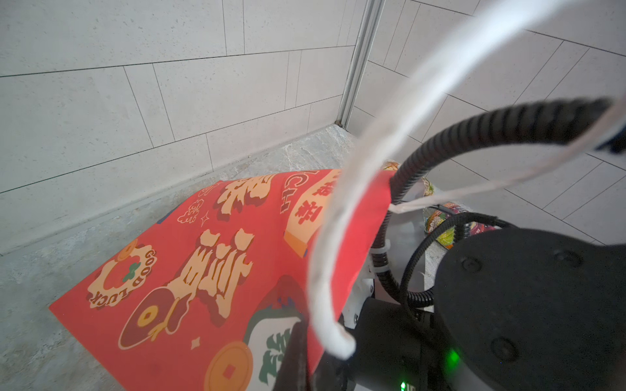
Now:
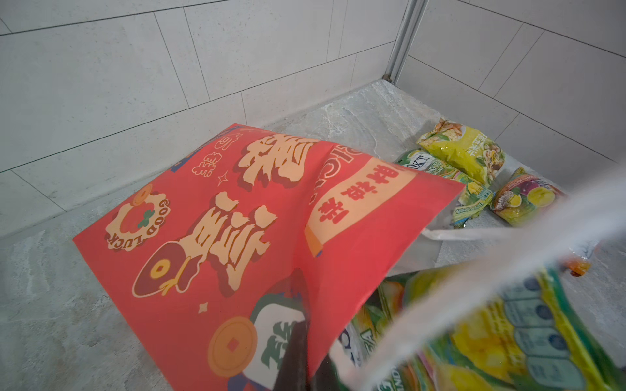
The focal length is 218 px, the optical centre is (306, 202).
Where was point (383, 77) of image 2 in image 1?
[335, 123]
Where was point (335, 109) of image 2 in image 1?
[293, 149]
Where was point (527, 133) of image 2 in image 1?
[448, 170]
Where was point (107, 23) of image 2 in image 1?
[76, 74]
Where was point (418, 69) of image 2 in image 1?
[363, 117]
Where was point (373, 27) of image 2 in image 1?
[323, 84]
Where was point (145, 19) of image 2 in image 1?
[115, 72]
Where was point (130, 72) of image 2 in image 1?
[94, 116]
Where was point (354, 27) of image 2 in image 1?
[307, 83]
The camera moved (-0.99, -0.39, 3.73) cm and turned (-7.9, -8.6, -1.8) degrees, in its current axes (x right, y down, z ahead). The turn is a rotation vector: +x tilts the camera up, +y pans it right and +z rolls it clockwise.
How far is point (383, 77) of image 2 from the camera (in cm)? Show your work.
In image 1: (335, 123)
Lens distortion: small, but non-square pixels can throw off triangulation
Depth by eye ≈ 64.0 cm
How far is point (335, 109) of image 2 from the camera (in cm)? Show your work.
In image 1: (293, 149)
Lens distortion: small
Corrected for the turn = (293, 149) rotated by (7.9, 8.6, 1.8) degrees = (328, 116)
Shift in x = 328 − 335 = -7 px, too small to triangulate
Depth by eye ≈ 51.7 cm
